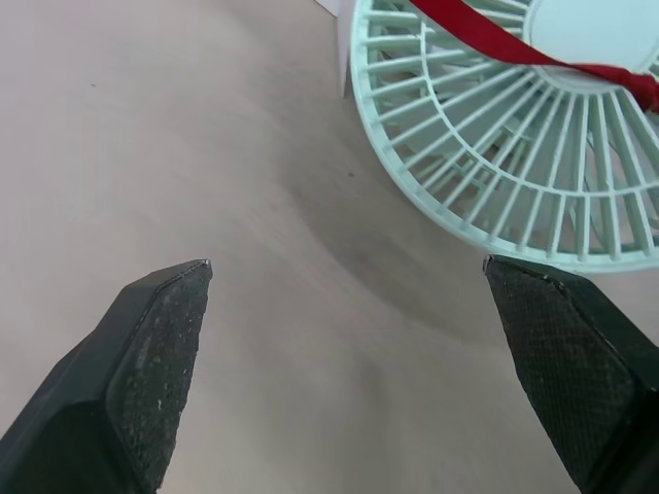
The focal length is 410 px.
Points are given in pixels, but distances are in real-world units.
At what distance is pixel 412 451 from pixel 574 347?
8.6 cm

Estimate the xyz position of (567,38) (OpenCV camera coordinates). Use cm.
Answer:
(6.6, -5.9, 11.1)

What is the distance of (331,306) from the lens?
0.503 ft

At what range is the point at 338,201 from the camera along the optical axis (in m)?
0.17

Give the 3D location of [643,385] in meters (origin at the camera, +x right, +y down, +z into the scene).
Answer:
(0.043, 0.019, 0.055)

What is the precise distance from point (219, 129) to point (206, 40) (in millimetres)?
57

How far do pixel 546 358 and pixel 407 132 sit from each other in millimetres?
74

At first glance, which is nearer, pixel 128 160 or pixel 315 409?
pixel 315 409

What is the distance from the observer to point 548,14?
112 mm

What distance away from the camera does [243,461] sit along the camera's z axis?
127 millimetres

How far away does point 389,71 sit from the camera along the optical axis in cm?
12.4

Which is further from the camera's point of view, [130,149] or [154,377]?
[130,149]

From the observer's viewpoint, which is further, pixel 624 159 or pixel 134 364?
pixel 624 159

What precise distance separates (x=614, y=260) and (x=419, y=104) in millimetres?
71

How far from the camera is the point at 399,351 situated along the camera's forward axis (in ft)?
0.49

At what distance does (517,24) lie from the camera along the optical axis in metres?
0.11

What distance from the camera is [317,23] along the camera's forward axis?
8.44 inches

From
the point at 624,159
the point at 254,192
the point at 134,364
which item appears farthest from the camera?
the point at 254,192

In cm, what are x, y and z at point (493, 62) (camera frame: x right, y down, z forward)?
(4.7, -5.4, 11.4)

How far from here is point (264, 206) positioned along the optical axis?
0.547ft

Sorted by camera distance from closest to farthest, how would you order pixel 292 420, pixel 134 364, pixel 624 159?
pixel 134 364
pixel 624 159
pixel 292 420

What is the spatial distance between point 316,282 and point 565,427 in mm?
99

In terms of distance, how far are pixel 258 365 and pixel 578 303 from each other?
10.4 centimetres
